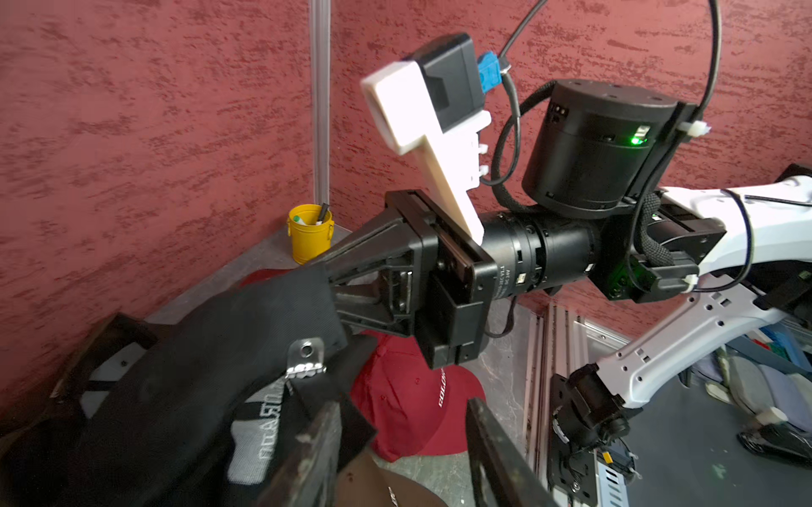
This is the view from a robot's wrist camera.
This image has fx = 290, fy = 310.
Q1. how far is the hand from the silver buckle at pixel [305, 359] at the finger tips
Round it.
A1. Straight-line range from the fingertips to the silver buckle at pixel [305, 359]: 0.06 m.

